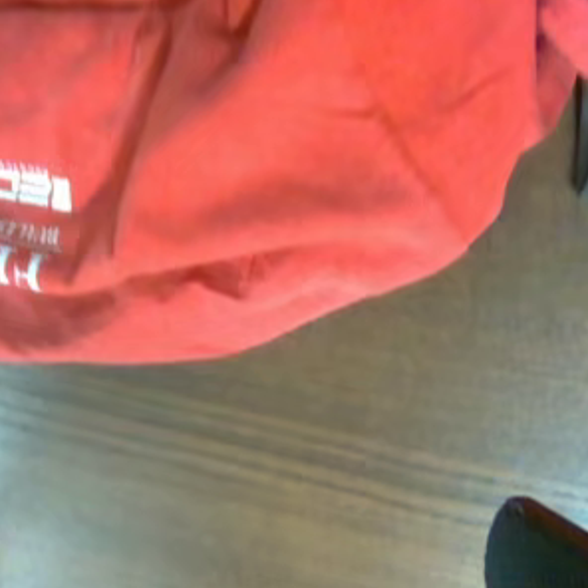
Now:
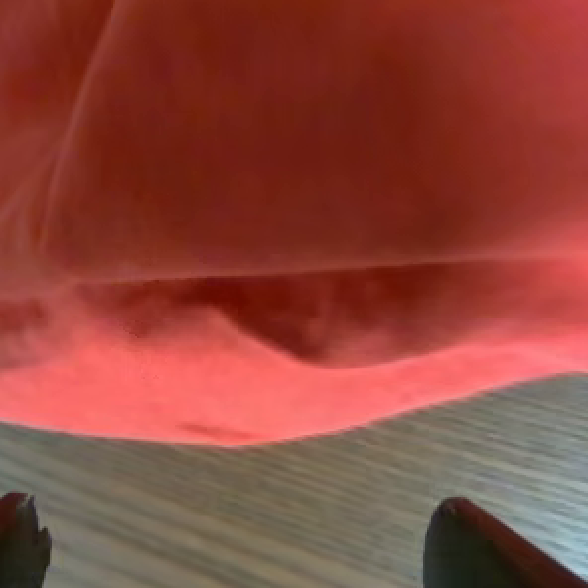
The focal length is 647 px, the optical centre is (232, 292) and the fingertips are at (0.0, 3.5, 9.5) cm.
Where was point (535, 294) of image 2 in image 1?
[332, 257]
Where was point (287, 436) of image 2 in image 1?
[244, 345]
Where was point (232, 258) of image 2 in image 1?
[203, 255]
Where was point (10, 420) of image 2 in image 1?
[97, 360]
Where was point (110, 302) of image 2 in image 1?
[145, 287]
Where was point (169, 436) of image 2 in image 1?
[181, 356]
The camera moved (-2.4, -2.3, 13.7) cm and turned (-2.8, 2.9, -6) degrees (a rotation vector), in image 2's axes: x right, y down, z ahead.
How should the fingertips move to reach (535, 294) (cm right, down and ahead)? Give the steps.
In image 1: (332, 257)
Lens distortion: small
With the camera's turn undone = (332, 257) rotated by (2.8, -2.9, 6) degrees = (304, 234)
Disparity in x = 304 - 535 = -231 px
Pixels from centre = 304 - 232 = 72 px
Depth = (focal length * move right - pixels from centre * move ahead) / disparity = (647 * (-2.4) - 72 * 13.7) / (-231) = (-1552.8 - 986.4) / (-231) = -2539.2 / (-231) = 11.0 cm
Right of the camera = (x - centre x) * depth / focal length = (535 - 232) * 11.0 / 647 = 5.2 cm
Down from the camera = (y - centre y) * depth / focal length = (294 - 292) * 11.0 / 647 = 0.0 cm
Offset = (right, down, depth) - fingertips = (5.2, 0.0, 11.0) - (0.0, 3.5, 9.5) = (5.2, -3.5, 1.5) cm
Would closing now pinch that exact spot? no
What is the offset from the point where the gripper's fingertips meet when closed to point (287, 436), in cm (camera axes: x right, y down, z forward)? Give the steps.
In image 1: (244, 345)
Lens distortion: small
With the camera's turn undone = (244, 345) rotated by (2.8, -2.9, 6) degrees = (207, 313)
Disparity in y = 313 - 436 = -123 px
Pixels from centre = 313 - 292 = 21 px
Depth = (focal length * move down - pixels from centre * move ahead) / disparity = (647 * (-2.3) - 21 * 13.7) / (-123) = (-1488.1 - 287.7) / (-123) = -1775.8 / (-123) = 14.4 cm
Right of the camera = (x - centre x) * depth / focal length = (287 - 232) * 14.4 / 647 = 1.2 cm
Down from the camera = (y - centre y) * depth / focal length = (436 - 292) * 14.4 / 647 = 3.2 cm
Offset = (right, down, depth) - fingertips = (1.2, 3.2, 14.4) - (0.0, 3.5, 9.5) = (1.2, -0.3, 4.9) cm
Would closing now pinch that exact spot? no
